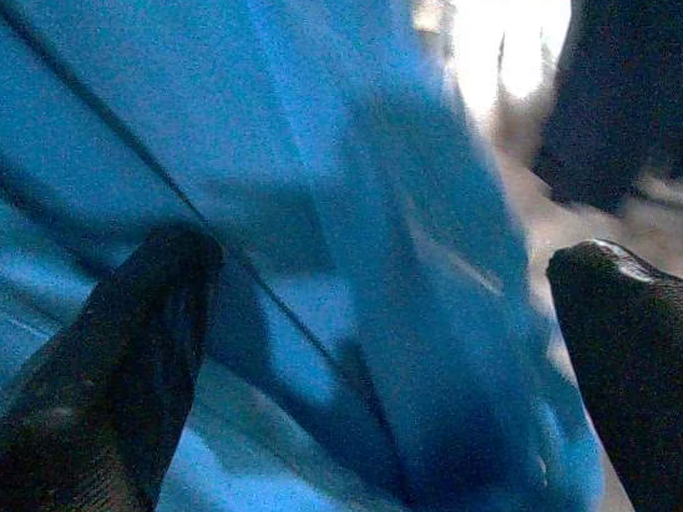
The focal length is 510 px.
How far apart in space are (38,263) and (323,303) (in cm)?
5.6

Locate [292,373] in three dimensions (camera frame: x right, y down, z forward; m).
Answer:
(-0.011, 0.027, 0.116)

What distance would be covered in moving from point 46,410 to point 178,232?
0.039 metres

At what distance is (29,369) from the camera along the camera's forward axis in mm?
63

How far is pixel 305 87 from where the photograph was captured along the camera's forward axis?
0.092 meters

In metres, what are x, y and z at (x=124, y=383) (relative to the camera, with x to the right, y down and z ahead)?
(-0.027, 0.016, 0.062)

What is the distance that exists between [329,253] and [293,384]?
0.105 feet

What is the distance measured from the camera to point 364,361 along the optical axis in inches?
4.54

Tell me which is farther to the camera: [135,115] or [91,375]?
[135,115]

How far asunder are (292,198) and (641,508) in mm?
78

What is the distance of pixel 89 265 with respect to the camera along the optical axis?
3.82 inches

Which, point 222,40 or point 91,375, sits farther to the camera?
point 222,40

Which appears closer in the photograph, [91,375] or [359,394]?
[91,375]

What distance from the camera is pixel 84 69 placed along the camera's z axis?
9.1 centimetres

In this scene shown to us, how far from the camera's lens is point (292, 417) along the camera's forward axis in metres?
0.116

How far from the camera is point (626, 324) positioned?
0.076 meters

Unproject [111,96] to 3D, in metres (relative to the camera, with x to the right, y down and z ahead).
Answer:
(-0.041, -0.029, 0.090)

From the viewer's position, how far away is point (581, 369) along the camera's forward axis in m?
0.089

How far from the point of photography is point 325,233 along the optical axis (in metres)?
0.106

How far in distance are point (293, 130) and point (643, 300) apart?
66 millimetres

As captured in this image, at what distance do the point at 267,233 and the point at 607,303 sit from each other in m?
0.064
